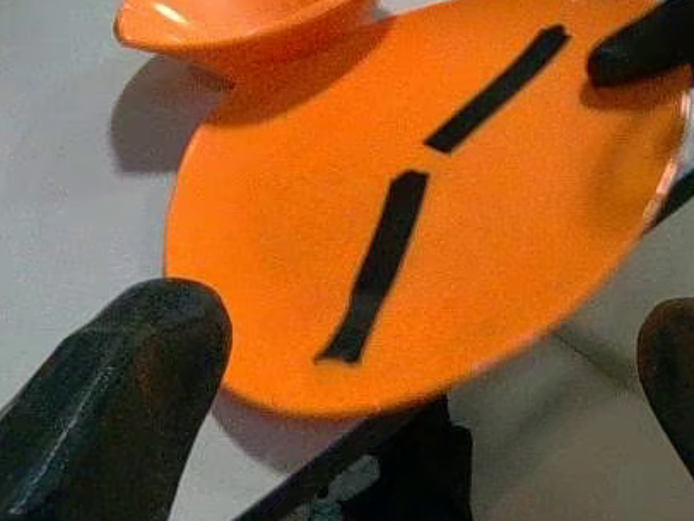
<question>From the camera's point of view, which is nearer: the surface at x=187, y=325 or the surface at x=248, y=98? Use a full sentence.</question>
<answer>Between the surface at x=187, y=325 and the surface at x=248, y=98, the one that comes first in depth is the surface at x=187, y=325.</answer>
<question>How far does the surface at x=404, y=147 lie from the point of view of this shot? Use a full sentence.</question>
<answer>The z-distance from the camera to the surface at x=404, y=147 is 30.6 cm.</answer>
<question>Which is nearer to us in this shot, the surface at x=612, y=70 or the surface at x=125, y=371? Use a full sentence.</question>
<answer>In this photo, of the surface at x=612, y=70 and the surface at x=125, y=371, the one closer to the camera is the surface at x=125, y=371.</answer>
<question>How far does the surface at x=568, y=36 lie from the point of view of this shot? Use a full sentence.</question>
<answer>Relative to the camera, the surface at x=568, y=36 sits at a depth of 30.3 cm.</answer>
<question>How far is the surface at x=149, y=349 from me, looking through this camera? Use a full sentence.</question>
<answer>The surface at x=149, y=349 lies at roughly 7.7 cm from the camera.</answer>
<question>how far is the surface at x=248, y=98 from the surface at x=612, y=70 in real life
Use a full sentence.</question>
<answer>The segment joining the surface at x=612, y=70 and the surface at x=248, y=98 has a length of 18.7 cm.</answer>
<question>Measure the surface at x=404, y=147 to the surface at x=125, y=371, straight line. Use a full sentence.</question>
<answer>Going straight from the surface at x=404, y=147 to the surface at x=125, y=371 covers 24.7 cm.</answer>
